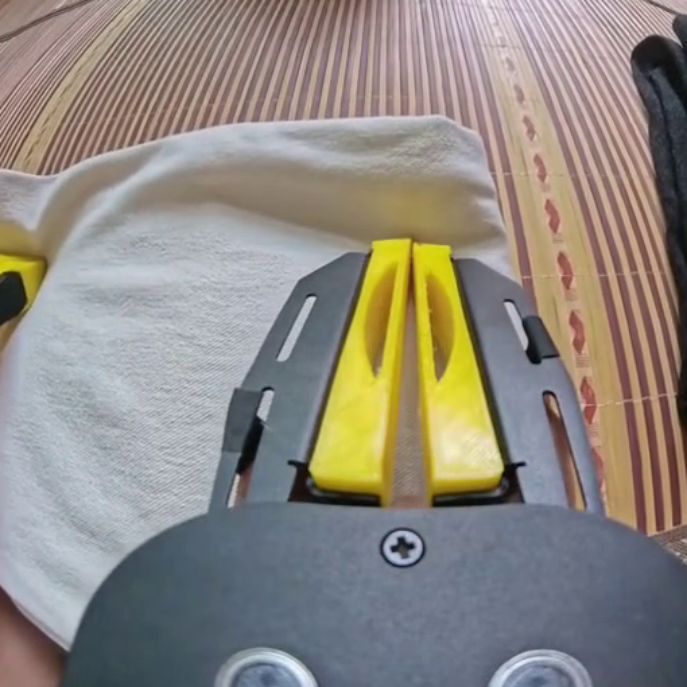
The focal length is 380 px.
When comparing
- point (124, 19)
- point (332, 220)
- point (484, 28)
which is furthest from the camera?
point (124, 19)

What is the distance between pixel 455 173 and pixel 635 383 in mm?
140

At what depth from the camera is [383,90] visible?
0.225 m

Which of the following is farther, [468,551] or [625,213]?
[625,213]

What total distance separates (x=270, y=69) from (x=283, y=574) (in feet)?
1.034

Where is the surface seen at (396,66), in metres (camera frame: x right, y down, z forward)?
(0.033, -0.206, 0.231)

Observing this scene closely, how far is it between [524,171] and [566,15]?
0.789 feet

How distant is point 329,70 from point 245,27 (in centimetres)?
12.1

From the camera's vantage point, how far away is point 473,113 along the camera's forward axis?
210 millimetres

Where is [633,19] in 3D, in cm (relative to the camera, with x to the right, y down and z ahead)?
(31.0, -34.4, 22.3)

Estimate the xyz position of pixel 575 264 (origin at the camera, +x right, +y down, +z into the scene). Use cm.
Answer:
(12.6, -3.9, 17.6)

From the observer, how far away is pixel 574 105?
0.200 meters

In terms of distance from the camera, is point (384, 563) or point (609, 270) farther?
point (609, 270)

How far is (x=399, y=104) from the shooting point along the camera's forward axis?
22.1 cm

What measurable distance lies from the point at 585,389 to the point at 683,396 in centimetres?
5.6

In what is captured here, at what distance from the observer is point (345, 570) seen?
50 millimetres

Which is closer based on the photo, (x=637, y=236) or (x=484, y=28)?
(x=637, y=236)

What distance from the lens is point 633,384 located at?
156 mm

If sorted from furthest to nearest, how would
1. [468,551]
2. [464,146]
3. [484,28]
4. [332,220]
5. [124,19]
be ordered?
1. [124,19]
2. [484,28]
3. [332,220]
4. [464,146]
5. [468,551]

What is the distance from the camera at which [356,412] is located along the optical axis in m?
0.076

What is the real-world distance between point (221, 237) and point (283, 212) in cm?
3.4

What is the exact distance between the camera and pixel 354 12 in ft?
0.850

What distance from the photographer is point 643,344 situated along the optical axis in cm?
15.9
